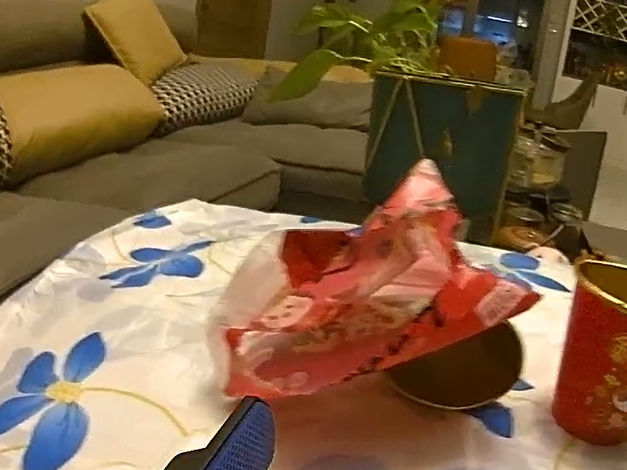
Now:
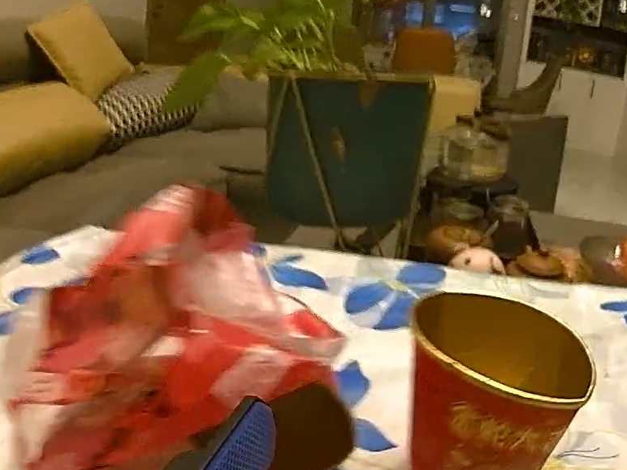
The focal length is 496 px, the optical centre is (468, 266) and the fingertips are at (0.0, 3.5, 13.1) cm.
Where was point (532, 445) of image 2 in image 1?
out of view
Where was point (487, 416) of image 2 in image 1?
out of view
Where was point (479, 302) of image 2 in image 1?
[612, 269]
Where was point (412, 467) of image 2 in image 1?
[557, 397]
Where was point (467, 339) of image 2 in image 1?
[616, 290]
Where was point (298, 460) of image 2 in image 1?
[471, 391]
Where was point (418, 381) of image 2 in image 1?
[577, 324]
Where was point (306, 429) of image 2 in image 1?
[480, 366]
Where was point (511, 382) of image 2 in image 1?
out of view
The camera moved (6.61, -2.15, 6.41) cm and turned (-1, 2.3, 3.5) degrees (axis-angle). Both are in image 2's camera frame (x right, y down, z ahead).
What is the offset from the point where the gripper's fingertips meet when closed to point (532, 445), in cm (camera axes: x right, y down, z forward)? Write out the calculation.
In image 1: out of view, so can't triangulate
Depth ≈ 15.7 cm
Right of the camera ≈ 2.1 cm
Down from the camera ≈ 6.0 cm
From the fingertips = (right, down, depth) − fingertips = (2.1, 6.0, 15.7) − (0.0, 3.5, 13.1) = (2.1, 2.5, 2.6) cm
Would closing now pinch that exact spot? no
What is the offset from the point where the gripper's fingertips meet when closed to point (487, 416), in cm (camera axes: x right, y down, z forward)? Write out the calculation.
In image 1: out of view, so can't triangulate
Depth ≈ 15.3 cm
Right of the camera ≈ 0.6 cm
Down from the camera ≈ 4.8 cm
From the fingertips = (right, down, depth) − fingertips = (0.6, 4.8, 15.3) − (0.0, 3.5, 13.1) = (0.6, 1.3, 2.2) cm
Would closing now pinch that exact spot? no
